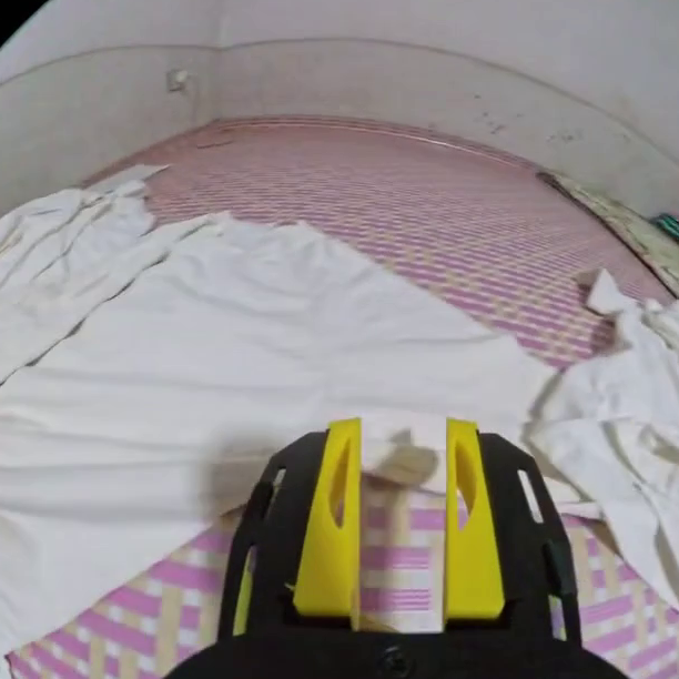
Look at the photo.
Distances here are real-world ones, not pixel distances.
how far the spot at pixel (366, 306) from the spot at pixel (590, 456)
11.4 in
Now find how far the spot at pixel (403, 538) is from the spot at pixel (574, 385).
9.9 in
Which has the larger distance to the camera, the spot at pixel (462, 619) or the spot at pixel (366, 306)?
The spot at pixel (366, 306)
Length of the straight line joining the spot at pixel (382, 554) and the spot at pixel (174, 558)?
5.8 in
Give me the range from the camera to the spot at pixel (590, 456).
8.3 in
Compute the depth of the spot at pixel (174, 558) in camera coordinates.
6.7 in
